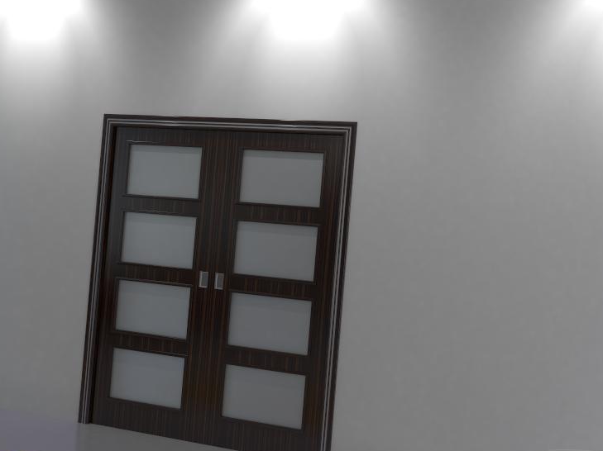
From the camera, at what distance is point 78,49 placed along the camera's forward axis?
16.6 ft

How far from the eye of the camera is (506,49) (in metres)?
4.05

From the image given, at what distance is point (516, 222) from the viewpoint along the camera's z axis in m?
4.00

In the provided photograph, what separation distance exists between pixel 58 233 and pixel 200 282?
1.11 m

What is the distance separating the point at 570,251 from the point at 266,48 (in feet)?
7.16

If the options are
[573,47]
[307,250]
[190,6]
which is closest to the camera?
[573,47]

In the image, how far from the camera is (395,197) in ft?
13.9

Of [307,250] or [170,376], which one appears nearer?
[307,250]

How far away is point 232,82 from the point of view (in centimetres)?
464

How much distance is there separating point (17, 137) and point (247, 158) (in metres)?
1.74

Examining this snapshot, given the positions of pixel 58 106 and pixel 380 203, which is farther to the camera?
pixel 58 106

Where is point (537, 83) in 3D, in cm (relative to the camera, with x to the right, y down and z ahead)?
(130, -79, 399)

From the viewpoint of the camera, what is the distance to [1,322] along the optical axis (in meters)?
5.20

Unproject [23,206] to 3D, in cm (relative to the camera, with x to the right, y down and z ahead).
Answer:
(-192, -13, 517)

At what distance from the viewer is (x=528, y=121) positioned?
400cm

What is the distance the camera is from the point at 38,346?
5086 mm

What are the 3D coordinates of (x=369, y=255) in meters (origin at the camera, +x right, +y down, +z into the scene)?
(0.40, 0.18, 4.29)

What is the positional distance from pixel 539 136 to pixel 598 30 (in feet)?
2.11

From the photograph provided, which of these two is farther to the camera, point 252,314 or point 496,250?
point 252,314

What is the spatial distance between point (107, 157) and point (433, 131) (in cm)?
218

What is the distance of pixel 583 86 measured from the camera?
390 centimetres

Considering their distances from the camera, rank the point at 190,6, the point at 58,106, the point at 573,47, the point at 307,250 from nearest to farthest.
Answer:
the point at 573,47
the point at 307,250
the point at 190,6
the point at 58,106

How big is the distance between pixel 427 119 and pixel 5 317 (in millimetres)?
3199
